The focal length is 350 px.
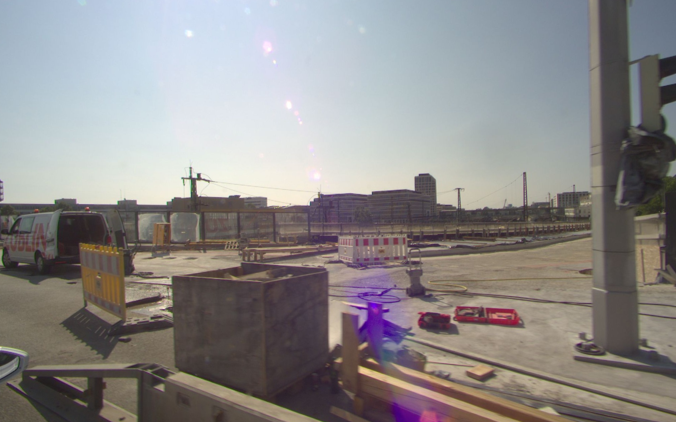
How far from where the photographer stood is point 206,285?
880 cm

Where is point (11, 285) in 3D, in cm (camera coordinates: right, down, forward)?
(-800, 176, 862)

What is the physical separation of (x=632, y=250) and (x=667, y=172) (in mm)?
851

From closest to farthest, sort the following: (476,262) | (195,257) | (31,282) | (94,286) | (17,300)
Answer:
(94,286)
(17,300)
(31,282)
(476,262)
(195,257)

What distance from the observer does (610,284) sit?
395 cm

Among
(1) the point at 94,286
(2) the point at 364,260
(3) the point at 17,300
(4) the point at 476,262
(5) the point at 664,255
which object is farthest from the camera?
(4) the point at 476,262

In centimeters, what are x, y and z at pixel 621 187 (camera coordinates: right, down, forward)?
(314, -25, 388)

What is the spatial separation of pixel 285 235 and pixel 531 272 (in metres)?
13.9

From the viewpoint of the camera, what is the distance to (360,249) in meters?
15.4

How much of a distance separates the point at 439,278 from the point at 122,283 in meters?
7.46

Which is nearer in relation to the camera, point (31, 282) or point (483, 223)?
point (31, 282)

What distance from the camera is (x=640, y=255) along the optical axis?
3938 millimetres

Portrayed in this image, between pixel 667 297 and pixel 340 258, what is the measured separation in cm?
1042

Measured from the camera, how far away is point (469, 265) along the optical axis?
12772 mm

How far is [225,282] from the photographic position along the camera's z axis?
931 cm

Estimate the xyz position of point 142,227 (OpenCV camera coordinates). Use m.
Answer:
(-11.31, 0.90, 20.41)

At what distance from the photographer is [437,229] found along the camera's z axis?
81.4 ft

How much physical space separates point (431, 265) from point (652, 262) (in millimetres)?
6256

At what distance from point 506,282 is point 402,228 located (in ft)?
49.6

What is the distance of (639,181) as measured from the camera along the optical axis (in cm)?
372

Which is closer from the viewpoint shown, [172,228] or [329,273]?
[329,273]

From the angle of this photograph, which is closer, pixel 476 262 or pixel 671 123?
pixel 671 123

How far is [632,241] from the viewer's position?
3.88 metres
